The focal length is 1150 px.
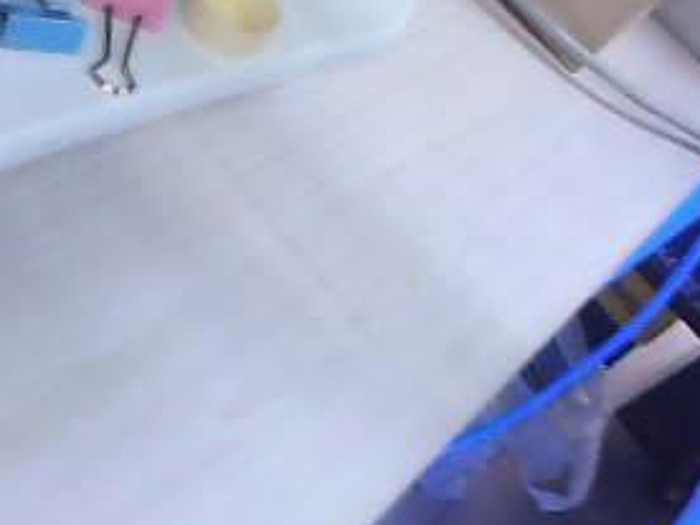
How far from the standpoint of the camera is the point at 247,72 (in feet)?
1.268

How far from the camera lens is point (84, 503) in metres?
0.330

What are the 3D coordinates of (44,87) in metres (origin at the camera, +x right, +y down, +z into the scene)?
(-0.089, -0.051, 0.328)

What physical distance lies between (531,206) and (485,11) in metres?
0.128

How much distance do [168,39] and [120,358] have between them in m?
0.105

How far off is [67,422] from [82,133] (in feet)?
0.287

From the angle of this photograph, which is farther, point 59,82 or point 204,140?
point 204,140

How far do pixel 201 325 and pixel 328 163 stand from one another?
0.369 ft

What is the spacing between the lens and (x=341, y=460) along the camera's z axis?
39.4 cm

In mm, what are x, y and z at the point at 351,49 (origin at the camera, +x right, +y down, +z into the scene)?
(0, -79, 428)

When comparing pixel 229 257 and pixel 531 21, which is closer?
pixel 229 257

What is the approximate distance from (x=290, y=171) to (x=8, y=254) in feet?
0.442

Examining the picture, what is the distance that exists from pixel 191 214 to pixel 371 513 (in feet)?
0.403

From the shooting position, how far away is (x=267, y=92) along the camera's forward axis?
47.6 centimetres

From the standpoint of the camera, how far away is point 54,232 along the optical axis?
1.233ft

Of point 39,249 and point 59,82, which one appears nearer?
point 59,82

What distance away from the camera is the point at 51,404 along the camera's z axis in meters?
0.341

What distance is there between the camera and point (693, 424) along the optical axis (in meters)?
1.674

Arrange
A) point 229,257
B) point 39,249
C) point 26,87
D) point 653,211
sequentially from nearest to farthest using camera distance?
point 26,87 → point 39,249 → point 229,257 → point 653,211

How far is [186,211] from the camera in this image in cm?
41.5

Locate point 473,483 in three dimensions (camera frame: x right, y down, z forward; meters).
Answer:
(0.146, 0.265, 1.414)

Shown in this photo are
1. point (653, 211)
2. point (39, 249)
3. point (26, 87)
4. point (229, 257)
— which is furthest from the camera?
point (653, 211)

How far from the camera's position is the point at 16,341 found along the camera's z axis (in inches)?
13.61
